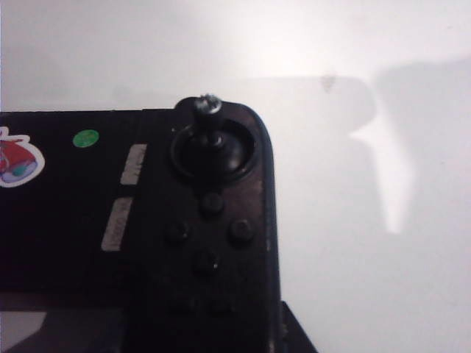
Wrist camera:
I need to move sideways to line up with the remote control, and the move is 0.8 in left.
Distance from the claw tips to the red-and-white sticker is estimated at 3.5 in.
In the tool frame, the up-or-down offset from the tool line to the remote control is 0.9 in up.
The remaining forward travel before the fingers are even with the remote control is 0.6 in.
